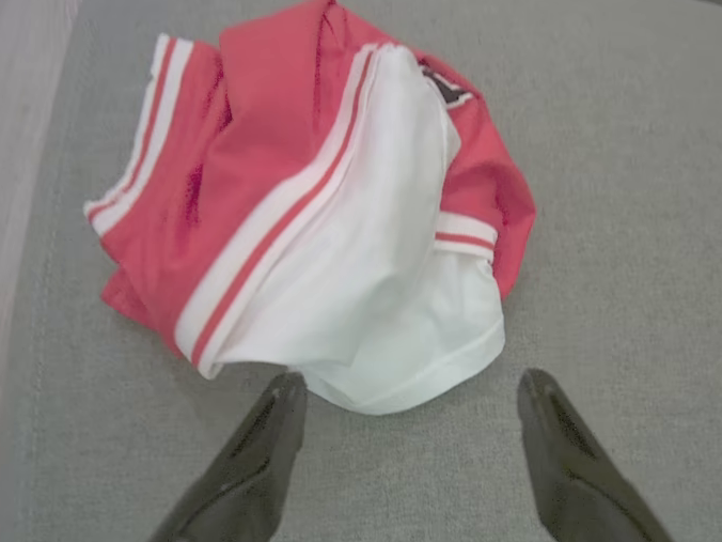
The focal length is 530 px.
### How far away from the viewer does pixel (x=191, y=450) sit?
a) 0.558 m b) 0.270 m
b) 0.270 m

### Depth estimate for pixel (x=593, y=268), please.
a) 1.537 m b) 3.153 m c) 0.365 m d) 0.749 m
c) 0.365 m

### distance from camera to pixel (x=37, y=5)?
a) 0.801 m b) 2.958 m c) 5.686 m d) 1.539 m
a) 0.801 m

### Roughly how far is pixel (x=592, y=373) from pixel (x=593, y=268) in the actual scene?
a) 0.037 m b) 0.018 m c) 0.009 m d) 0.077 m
d) 0.077 m

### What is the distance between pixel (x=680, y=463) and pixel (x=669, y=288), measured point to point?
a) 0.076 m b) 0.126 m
b) 0.126 m

